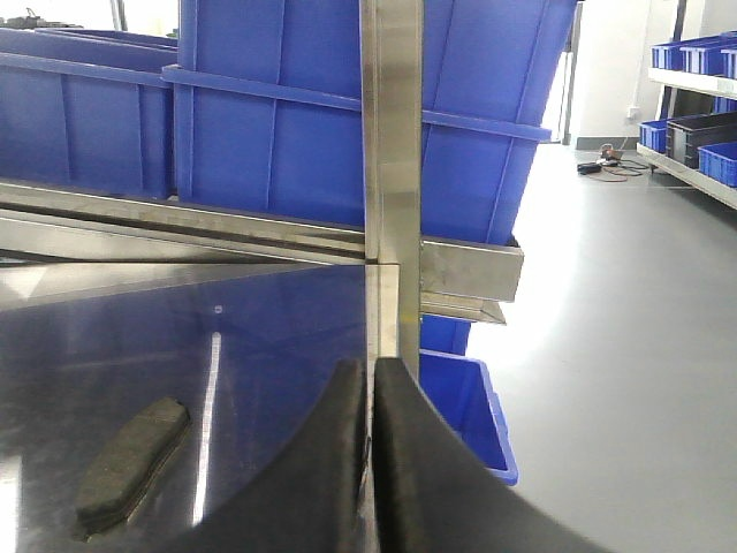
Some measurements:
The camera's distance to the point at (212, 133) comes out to 708 millimeters.
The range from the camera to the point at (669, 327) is 2159 millimeters.
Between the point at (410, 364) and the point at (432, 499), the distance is 583 millimeters.
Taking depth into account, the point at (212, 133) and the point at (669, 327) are 2011 millimeters apart.
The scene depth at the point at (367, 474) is 114 millimeters.
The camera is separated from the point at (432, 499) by 69 millimeters.
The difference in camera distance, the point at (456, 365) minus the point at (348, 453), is 1166 millimeters.
